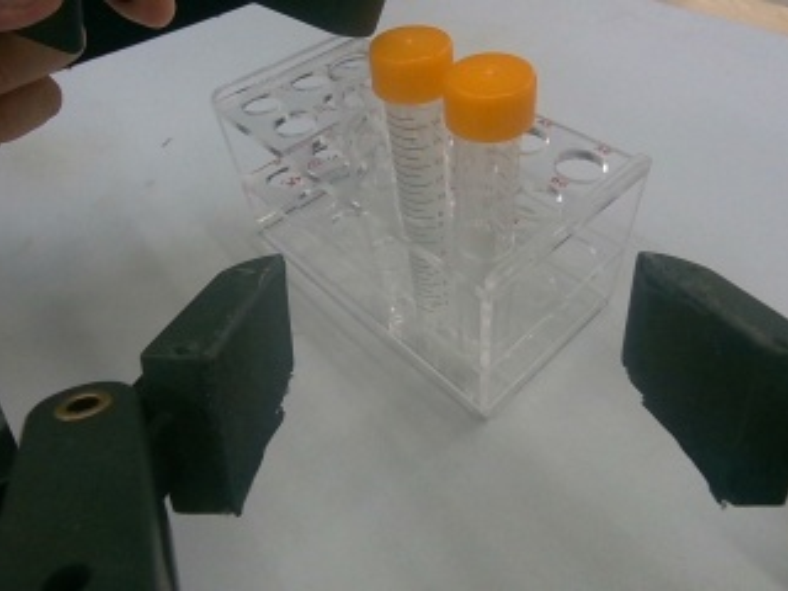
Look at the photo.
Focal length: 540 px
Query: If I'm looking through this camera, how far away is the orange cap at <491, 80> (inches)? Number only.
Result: 4.6
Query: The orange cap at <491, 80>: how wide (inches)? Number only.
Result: 0.8
